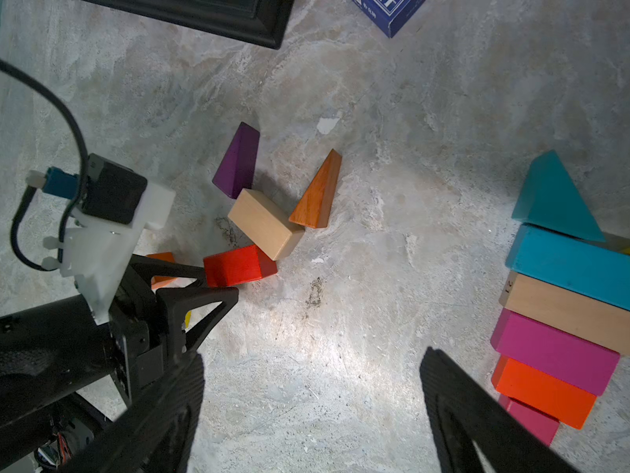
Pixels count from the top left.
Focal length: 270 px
### To decrease the gap between the beige block at (258, 217) and the teal triangle by moving only the beige block at (258, 217), do I sweep it left or right in the image?
Right

### To nudge the teal triangle with the gripper, which way should the gripper head, right or left, from the camera's view?
Right

### Is the brown block at (586, 317)'s pixel column index in the image higher than the beige block at (258, 217)'s?
Yes

### Should a planner that only sees the right half of the picture be able to grasp the brown block at (586, 317)?
Yes

### Going from the top of the image toward the bottom, which do you get to later: the beige block at (258, 217) or the brown block at (586, 317)?
The brown block

